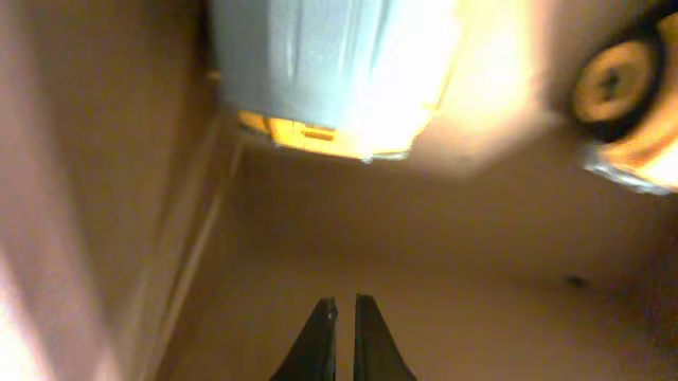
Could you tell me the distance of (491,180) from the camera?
14.5 cm

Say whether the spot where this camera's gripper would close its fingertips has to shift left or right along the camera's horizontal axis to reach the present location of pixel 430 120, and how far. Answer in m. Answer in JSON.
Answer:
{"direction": "right", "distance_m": 0.037}

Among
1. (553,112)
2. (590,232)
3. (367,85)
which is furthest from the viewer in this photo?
(590,232)

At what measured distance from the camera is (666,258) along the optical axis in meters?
0.16

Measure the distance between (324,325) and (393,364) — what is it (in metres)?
0.02

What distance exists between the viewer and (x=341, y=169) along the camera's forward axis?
0.498 ft

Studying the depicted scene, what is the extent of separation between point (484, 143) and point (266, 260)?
11.6 centimetres

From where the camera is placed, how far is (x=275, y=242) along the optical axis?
17.4 centimetres

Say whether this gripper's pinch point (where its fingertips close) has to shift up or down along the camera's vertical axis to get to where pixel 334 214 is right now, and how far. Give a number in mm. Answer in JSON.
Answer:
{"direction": "up", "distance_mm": 23}

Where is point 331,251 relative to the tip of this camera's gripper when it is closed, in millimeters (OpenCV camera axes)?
(-2, -3, 79)

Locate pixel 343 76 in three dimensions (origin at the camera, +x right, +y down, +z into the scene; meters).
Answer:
(0.002, -0.035, 0.106)

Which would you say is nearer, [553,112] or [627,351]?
[553,112]

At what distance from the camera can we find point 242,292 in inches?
6.68

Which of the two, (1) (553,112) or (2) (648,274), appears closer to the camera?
(1) (553,112)

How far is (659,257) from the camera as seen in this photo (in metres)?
0.16

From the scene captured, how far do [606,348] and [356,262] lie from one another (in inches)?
5.08

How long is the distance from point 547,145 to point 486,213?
3.8 cm

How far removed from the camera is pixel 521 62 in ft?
0.40

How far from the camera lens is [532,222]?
155 mm

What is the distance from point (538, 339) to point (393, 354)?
0.468 ft

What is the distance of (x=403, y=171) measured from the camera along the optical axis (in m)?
0.15

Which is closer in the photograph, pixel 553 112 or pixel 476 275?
pixel 553 112

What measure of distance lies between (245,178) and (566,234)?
150mm

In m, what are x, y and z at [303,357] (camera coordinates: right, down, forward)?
(-0.006, 0.031, 0.063)

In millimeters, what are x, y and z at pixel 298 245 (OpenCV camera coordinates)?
(-19, 28, 173)

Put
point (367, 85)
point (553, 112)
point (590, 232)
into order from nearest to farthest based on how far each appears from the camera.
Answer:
point (367, 85), point (553, 112), point (590, 232)

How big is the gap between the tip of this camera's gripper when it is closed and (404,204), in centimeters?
7.5
